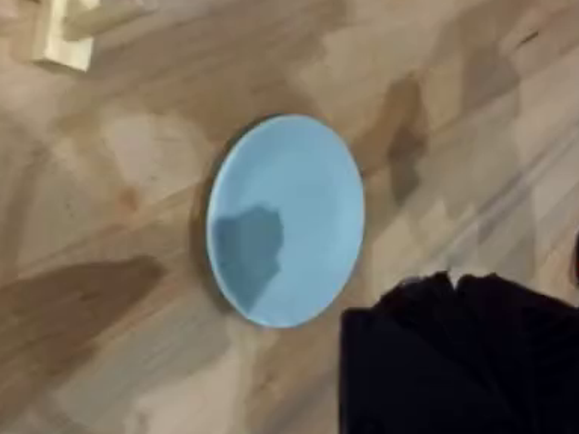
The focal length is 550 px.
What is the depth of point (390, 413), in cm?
13.0
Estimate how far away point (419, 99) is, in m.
0.383
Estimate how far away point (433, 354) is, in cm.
14.8
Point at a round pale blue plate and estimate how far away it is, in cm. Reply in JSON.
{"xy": [283, 227], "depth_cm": 29.7}
